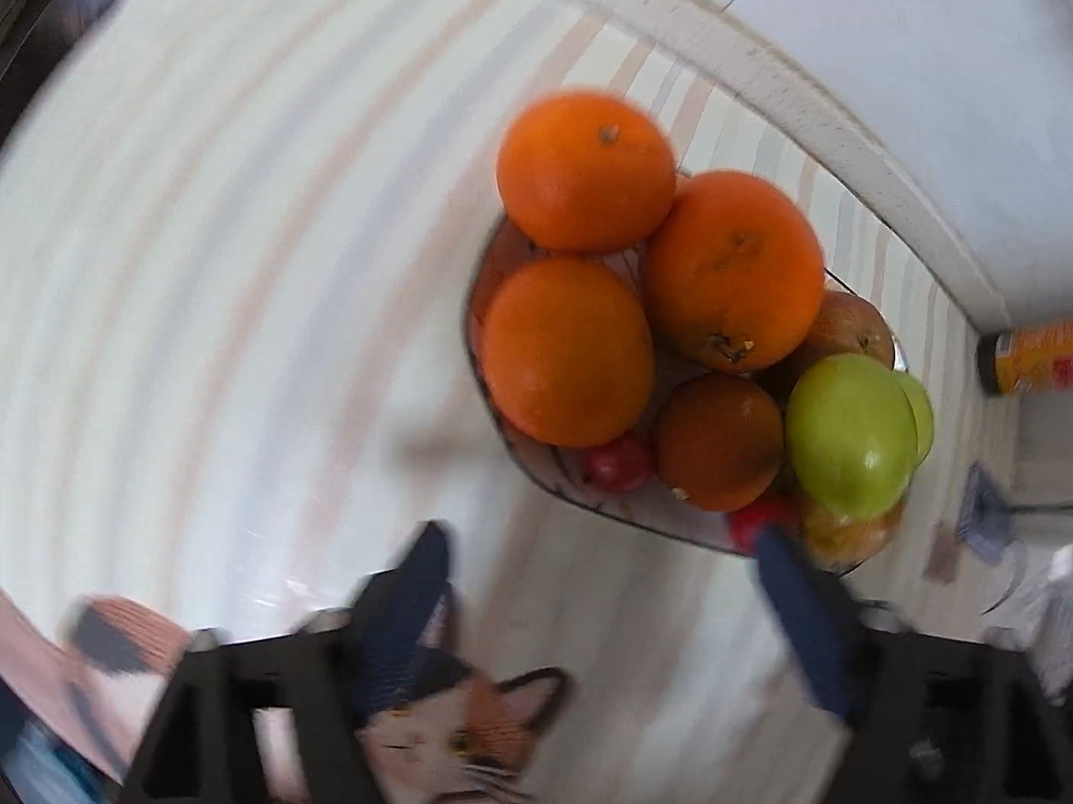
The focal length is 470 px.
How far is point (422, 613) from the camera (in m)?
0.088
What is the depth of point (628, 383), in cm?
15.1
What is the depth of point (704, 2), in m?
0.205
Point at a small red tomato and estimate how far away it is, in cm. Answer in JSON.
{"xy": [621, 466], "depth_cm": 17.7}
